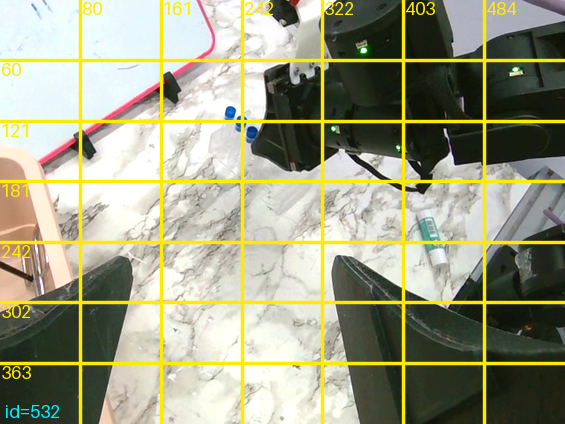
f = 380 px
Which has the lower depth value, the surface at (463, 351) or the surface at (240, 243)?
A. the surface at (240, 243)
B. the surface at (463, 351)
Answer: B
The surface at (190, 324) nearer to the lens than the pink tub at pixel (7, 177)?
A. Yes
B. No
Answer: B
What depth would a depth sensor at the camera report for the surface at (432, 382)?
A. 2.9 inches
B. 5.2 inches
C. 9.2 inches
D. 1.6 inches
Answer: A
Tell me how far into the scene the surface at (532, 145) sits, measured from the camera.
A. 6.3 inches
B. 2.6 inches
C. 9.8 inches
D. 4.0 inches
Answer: C
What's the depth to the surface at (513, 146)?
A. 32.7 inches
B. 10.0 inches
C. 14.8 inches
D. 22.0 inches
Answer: B
